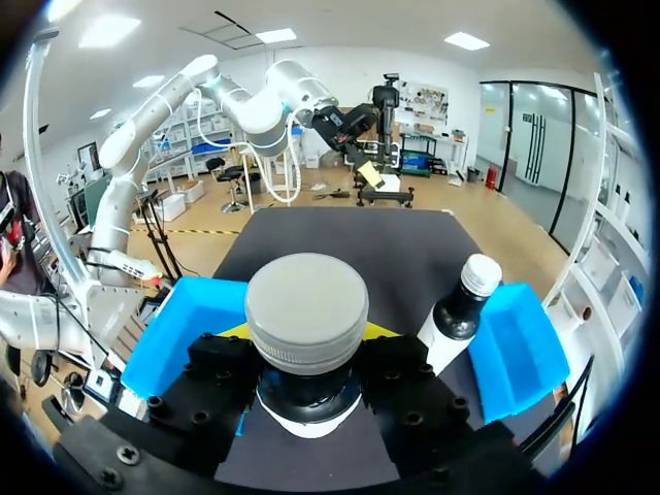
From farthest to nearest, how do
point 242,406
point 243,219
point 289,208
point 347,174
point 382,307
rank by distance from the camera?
point 347,174 → point 243,219 → point 289,208 → point 382,307 → point 242,406

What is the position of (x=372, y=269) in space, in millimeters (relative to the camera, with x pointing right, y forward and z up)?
(117, 455, -61)

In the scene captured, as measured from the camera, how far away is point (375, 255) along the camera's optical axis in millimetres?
496

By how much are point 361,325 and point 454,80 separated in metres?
5.345

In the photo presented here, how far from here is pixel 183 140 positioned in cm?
375.4

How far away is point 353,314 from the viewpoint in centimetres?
7.0

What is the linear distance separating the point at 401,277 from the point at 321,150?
4.113 metres

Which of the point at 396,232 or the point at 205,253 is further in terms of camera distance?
the point at 205,253

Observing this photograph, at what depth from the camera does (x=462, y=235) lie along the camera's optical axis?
0.554 metres

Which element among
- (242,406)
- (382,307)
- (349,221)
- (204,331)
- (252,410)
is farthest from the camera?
(349,221)

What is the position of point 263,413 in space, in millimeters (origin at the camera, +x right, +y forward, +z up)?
(-71, 215, -226)

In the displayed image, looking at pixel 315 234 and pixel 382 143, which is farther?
pixel 382 143

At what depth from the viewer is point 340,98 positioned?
3.552 meters

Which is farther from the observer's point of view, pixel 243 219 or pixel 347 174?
pixel 347 174

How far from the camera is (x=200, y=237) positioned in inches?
78.73

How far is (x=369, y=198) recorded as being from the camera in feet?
8.136

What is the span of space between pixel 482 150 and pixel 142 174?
550.5 centimetres

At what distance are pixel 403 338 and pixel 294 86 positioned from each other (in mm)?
480

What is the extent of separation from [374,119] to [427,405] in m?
0.443

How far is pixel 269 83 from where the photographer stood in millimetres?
398

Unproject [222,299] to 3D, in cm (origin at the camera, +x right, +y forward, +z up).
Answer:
(-16.5, 34.3, -10.1)

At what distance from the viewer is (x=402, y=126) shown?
3745mm

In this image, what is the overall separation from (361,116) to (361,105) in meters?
0.026
